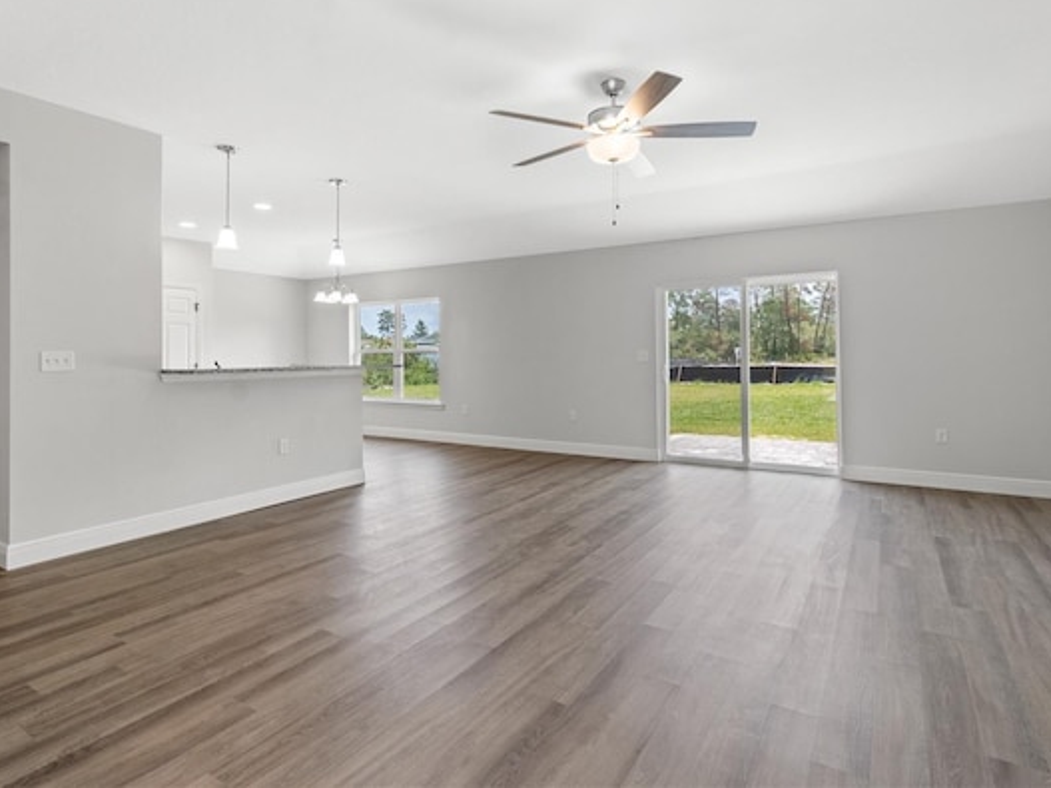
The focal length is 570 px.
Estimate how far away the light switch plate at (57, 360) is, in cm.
334.6
